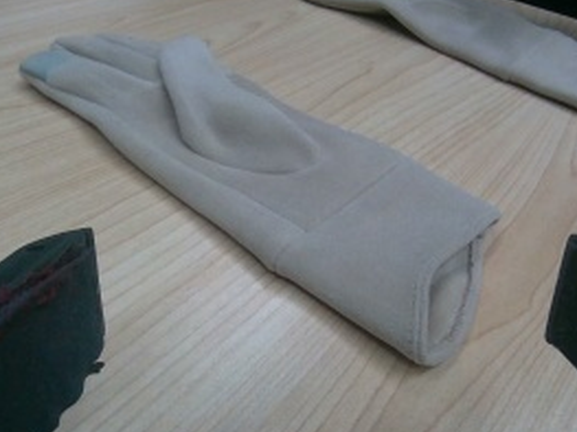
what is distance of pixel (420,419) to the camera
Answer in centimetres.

12.8 cm

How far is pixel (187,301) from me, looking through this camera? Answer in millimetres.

151 mm

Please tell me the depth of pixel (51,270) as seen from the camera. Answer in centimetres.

7.2 cm

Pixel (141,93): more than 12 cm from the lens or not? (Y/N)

Y

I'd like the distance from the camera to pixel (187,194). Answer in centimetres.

18.7 cm

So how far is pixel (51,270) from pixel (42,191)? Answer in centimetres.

12.8 cm

